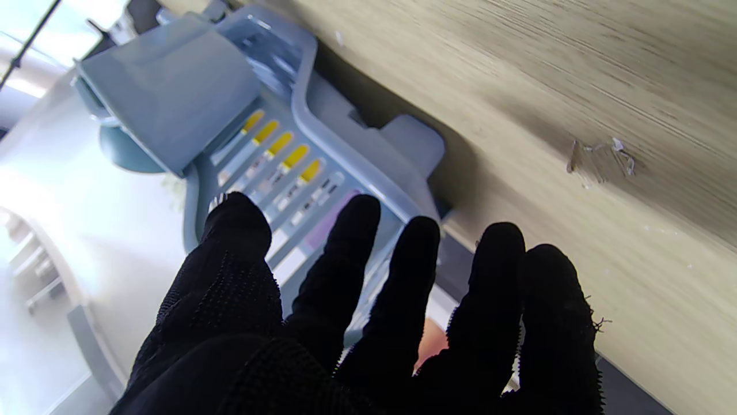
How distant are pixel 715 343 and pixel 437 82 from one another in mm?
237

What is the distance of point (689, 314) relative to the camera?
0.188 metres

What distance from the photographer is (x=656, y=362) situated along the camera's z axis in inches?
12.36

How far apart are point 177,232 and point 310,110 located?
74.7cm

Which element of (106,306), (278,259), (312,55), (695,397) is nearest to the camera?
(278,259)

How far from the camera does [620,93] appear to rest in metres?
0.102

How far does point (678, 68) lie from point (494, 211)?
8.62 inches

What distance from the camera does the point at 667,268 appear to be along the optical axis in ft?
0.540

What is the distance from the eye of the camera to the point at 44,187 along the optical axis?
90.5 centimetres

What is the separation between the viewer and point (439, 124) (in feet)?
0.743

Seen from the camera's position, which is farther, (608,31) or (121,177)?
(121,177)

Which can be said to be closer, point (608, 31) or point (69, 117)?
point (608, 31)

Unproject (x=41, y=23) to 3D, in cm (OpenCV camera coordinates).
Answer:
(-127.8, -76.5, 123.4)

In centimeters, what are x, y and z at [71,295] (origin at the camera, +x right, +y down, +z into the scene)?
(-74.9, 21.1, 81.0)

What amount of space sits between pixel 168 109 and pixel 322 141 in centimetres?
11.4

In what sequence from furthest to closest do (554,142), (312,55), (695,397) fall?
(695,397) → (312,55) → (554,142)

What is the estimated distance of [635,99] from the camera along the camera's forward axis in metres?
0.100

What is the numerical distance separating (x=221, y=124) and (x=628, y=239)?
28.8 cm

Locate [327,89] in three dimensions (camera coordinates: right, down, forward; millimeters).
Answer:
(-26, -107, 271)

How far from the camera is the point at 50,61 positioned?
1359 millimetres

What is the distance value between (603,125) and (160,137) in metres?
0.259

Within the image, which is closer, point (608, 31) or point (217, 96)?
point (608, 31)

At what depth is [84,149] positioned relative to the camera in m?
0.906
